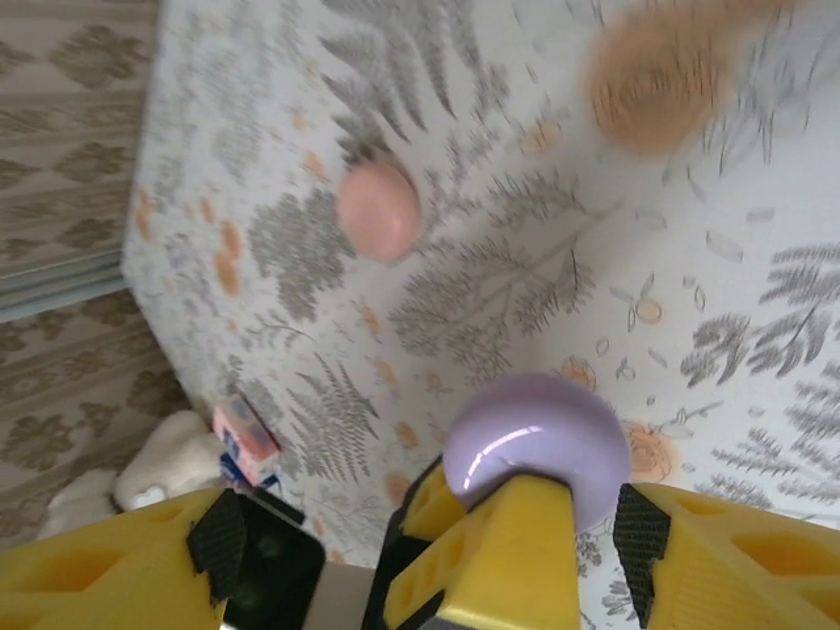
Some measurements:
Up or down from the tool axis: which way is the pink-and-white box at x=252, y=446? It's down in the gripper's frame.
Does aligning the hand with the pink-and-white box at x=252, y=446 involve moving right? no
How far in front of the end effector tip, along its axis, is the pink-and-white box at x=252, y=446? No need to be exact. 31 centimeters from the fingertips.
